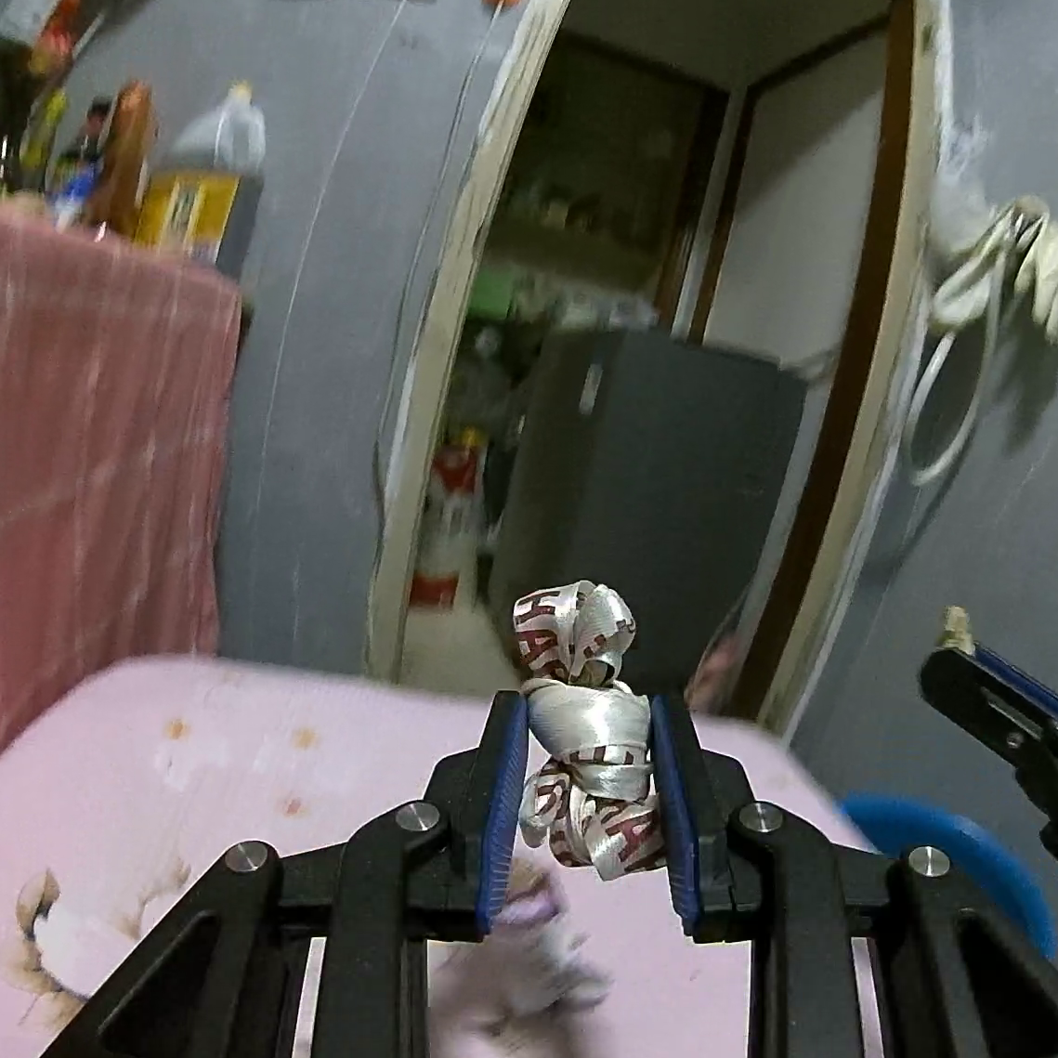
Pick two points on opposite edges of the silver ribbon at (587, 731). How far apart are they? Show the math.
Real size ≈ 2.3 cm
Endpoints: (536, 737), (648, 724)
Size in pixels = sqrt((648 - 536)^2 + (737 - 724)^2) = 113 px
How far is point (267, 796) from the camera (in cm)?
20.8
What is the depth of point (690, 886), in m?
0.069
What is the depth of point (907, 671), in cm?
87.0
